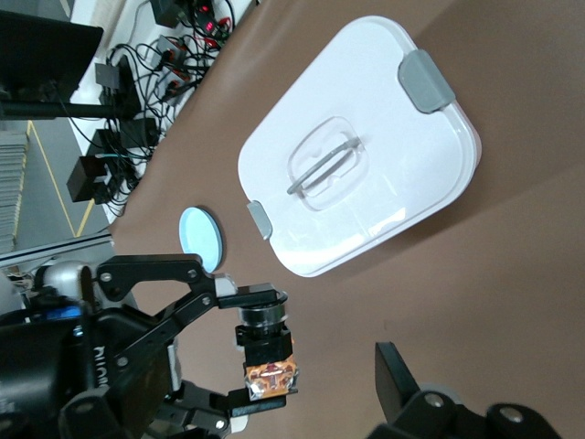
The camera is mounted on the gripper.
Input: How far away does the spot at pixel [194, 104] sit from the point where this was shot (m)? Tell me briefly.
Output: That's 0.873 m.
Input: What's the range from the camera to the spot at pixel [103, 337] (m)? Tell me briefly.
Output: Approximately 0.264 m.
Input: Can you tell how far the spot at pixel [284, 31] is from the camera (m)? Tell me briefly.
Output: Its depth is about 0.649 m.
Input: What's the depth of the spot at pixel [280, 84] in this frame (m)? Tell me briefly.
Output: It's about 0.680 m away.
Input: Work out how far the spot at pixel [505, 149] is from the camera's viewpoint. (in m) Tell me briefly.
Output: Depth: 0.455 m.
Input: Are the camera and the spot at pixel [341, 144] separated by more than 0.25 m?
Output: Yes.
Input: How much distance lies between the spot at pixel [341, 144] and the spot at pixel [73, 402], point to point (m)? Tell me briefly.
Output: About 0.357 m.
